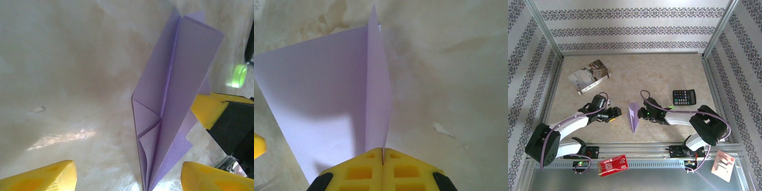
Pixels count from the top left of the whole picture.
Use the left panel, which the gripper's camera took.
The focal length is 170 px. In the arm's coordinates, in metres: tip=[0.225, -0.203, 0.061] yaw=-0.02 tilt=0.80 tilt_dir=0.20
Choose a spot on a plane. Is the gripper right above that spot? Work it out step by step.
Plane: at (174, 100)
Where the gripper would land: (81, 138)
Gap right in the picture ~ 0.093 m
Gap up in the picture ~ 0.016 m
Picture right, in the arm's axes = (cos(yaw), sin(yaw)) = (cos(-0.02), sin(-0.02)) = (1.000, -0.020)
Picture up, in the arm's axes = (-sin(yaw), cos(yaw)) = (0.020, 1.000)
Move = gap right * picture right + gap up * picture up = 0.093 * (1.000, -0.020) + 0.016 * (0.020, 1.000) = (0.093, 0.014) m
New position = tip + move = (0.225, -0.203) + (0.093, 0.014) = (0.318, -0.189) m
Length of the move = sqrt(0.093**2 + 0.014**2) = 0.094 m
Lined up (within 0.02 m)? 0.094 >= 0.02, so no
